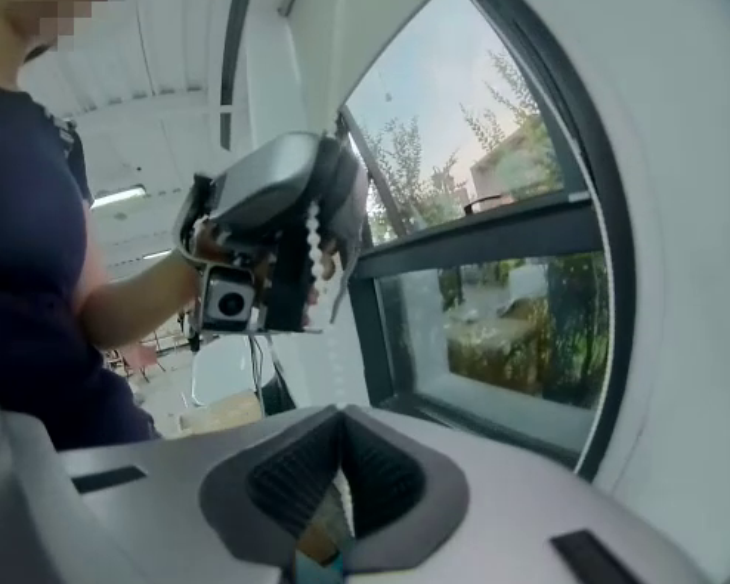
[request] Quick one: depth of the spot at pixel (501, 210)?
[reply] Its depth is about 13.7 inches.
[request] What's the camera depth reading for the spot at pixel (250, 191)?
[reply] That's 2.9 inches.
[request] How far does the spot at pixel (404, 178) lie from the point of view of this shot?
[reply] About 30.0 inches from the camera.
[request] What's the depth of the spot at pixel (377, 466) in this frame?
[reply] Somewhere near 3.0 inches.
[request] Judging from the image, how far is the spot at pixel (250, 191) from the spot at pixel (404, 178)?
[reply] roughly 31.7 inches
